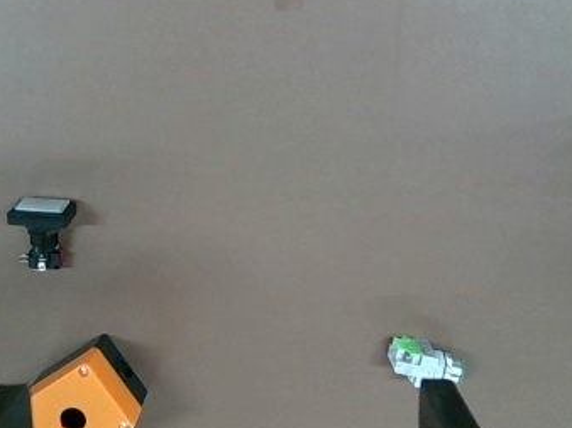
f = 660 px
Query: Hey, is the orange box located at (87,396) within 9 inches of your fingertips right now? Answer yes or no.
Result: No.
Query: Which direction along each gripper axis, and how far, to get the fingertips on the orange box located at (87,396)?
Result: Left: 5.6 inches; down: 6.8 inches; forward: 14.1 inches.
